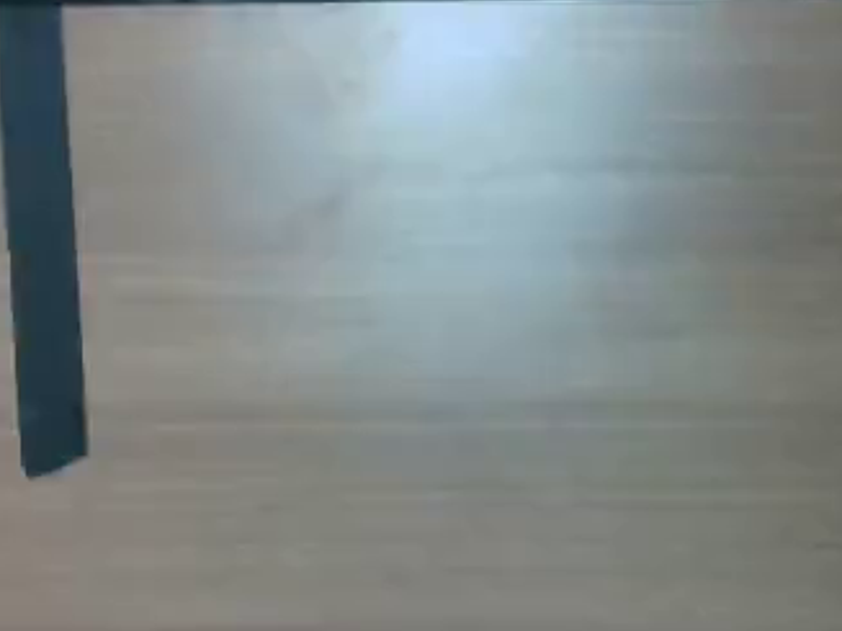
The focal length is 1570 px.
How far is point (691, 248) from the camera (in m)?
0.52
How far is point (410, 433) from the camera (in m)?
0.53
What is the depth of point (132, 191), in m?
0.53
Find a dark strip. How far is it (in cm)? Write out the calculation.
Position in the image: (42, 238)
Opposite edges: (25, 3), (57, 471)
Apparent size = √((57 - 25)² + (471 - 3)²) = 469 px
Physical size ≈ 15.7 cm
Depth = focal length × physical size / apparent size = 1570 × 15.7 / 469 = 52.6 cm
